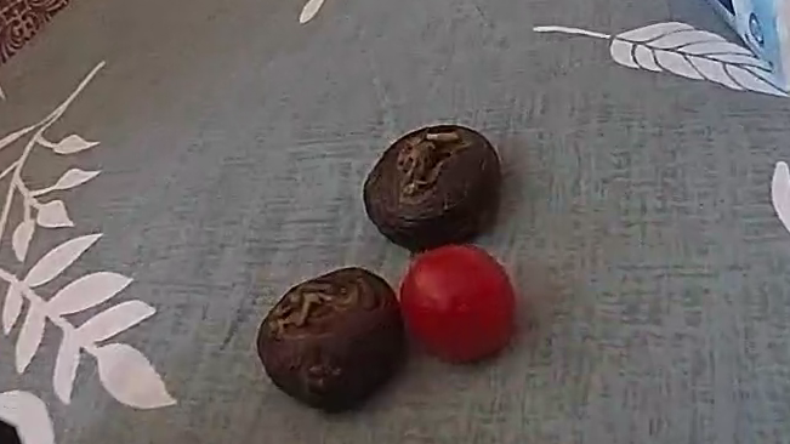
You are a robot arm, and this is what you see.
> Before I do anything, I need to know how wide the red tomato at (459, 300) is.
0.029 m
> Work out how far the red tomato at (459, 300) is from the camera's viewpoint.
0.181 m
